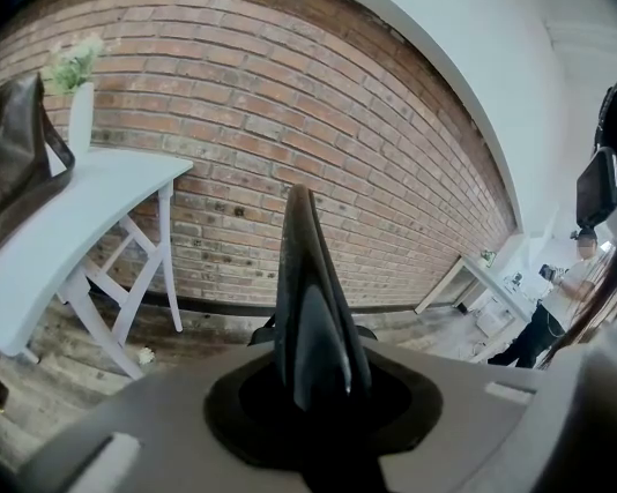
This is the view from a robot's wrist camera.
**Let me know the depth of the brick wall at <299, 110>. In centimeters, please. No need to be exact. Answer in a sentence.**
The brick wall at <299, 110> appears at a camera distance of 47 cm.

**The spot at <343, 139> or the spot at <400, 231>, farther from camera? Answer in a sentence.**
Checking the spot at <343, 139> against the spot at <400, 231>, the farther from the camera turns out to be the spot at <400, 231>.

**Would you say the spot at <355, 92> lies more than 20 cm from where the camera is? (Y/N)**
Y.

